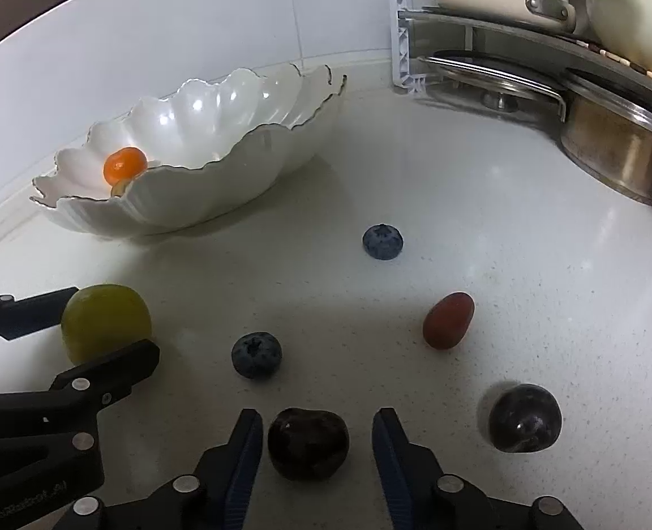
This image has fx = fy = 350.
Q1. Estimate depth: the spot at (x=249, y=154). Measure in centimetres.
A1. 18.6cm

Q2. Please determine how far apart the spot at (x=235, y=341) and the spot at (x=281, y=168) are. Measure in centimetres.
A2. 11.7cm

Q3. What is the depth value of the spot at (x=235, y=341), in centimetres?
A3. 16.4cm

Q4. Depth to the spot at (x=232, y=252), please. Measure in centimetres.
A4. 21.6cm

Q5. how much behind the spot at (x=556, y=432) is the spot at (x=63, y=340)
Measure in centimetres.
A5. 3.7cm

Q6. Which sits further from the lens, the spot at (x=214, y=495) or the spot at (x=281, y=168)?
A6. the spot at (x=281, y=168)

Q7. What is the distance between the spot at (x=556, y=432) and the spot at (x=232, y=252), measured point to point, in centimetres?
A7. 19.8cm

